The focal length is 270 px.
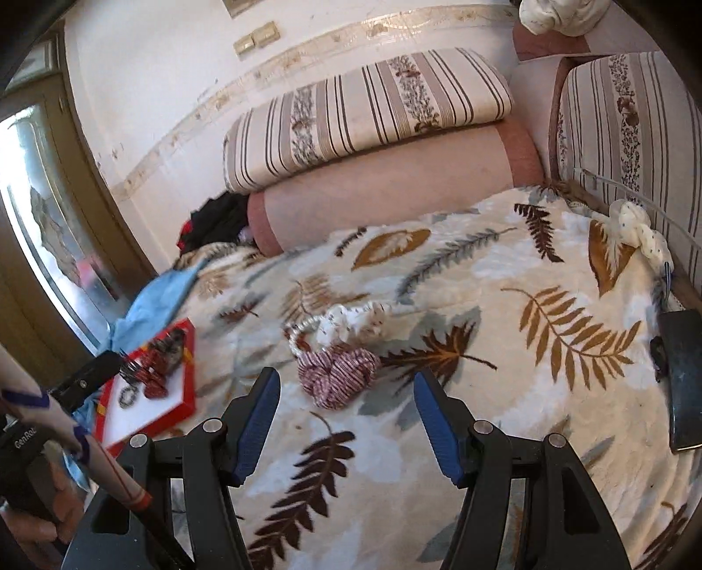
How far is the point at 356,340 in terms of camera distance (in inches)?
11.54

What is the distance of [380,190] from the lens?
0.584 metres

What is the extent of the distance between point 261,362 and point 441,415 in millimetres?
328

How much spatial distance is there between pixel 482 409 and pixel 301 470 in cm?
17.7

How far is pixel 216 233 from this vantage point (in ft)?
2.693

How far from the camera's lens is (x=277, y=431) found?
267mm

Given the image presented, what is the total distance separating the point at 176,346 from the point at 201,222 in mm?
628

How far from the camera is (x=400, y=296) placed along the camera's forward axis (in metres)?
0.373

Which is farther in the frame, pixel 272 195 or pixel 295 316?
pixel 272 195

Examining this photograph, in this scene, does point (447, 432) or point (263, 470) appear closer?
point (447, 432)

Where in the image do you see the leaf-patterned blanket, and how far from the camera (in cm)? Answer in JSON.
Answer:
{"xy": [504, 350], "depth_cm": 23.9}

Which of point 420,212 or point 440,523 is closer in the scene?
point 440,523

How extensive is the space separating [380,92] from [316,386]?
622 millimetres

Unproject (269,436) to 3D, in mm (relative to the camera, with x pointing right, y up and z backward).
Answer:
(-85, -148, -263)

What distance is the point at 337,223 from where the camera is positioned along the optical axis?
0.652 m

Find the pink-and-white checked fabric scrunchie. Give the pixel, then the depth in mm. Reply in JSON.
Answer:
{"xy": [337, 381], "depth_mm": 259}

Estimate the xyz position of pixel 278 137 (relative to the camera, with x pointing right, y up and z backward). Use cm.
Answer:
(-16.9, 41.2, -56.3)

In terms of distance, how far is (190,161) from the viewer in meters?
0.881

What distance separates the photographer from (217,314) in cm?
54.0
